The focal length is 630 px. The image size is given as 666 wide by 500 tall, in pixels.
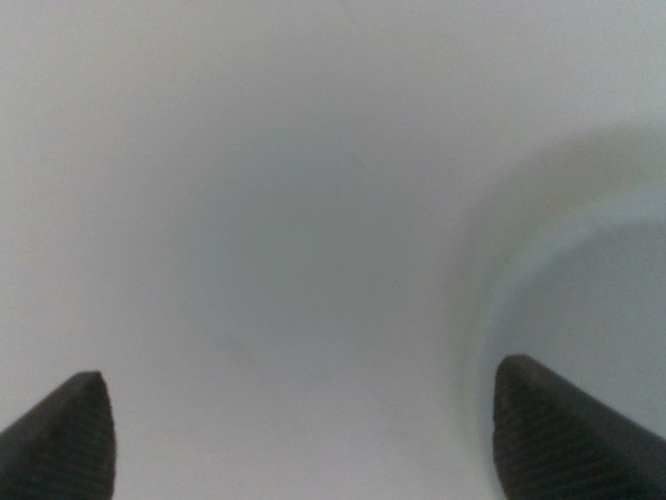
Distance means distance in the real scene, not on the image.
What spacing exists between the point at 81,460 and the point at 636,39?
1.028 feet

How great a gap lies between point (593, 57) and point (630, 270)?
0.336ft

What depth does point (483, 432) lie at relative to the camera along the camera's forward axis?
0.284 metres

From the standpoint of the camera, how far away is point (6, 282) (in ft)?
0.896

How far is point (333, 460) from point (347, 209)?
0.372 ft

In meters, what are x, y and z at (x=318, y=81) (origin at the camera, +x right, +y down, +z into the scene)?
(-0.007, -0.079, 0.293)

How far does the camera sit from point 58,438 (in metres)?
0.090

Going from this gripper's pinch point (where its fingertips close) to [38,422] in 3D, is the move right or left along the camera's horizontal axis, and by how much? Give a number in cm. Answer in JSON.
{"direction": "left", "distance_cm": 4.1}

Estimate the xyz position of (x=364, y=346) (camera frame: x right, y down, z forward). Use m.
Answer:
(0.014, 0.044, 0.286)

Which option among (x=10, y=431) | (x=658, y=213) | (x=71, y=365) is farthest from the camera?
(x=658, y=213)

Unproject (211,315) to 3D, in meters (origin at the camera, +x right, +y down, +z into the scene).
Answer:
(-0.055, 0.030, 0.280)

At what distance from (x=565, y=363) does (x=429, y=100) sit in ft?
0.444

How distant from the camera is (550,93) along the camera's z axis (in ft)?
1.002

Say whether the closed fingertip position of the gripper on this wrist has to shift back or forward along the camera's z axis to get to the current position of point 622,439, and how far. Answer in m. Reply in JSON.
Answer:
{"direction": "back", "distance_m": 0.031}

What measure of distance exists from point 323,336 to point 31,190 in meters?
0.147

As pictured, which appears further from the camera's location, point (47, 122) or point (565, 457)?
point (47, 122)

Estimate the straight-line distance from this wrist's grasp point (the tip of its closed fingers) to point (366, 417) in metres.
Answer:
0.172

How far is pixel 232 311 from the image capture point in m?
0.281

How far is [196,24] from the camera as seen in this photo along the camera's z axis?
0.943ft

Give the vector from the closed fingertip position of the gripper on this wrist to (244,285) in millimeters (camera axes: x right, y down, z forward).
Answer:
(-37, -13, 164)

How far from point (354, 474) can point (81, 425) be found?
0.665ft

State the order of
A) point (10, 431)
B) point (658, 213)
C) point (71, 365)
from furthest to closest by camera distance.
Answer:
point (658, 213)
point (71, 365)
point (10, 431)

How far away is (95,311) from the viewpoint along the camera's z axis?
10.84 inches

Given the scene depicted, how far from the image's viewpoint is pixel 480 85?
302 mm

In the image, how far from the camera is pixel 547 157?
303 mm

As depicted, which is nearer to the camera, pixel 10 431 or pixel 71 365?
pixel 10 431

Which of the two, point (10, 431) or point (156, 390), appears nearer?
point (10, 431)
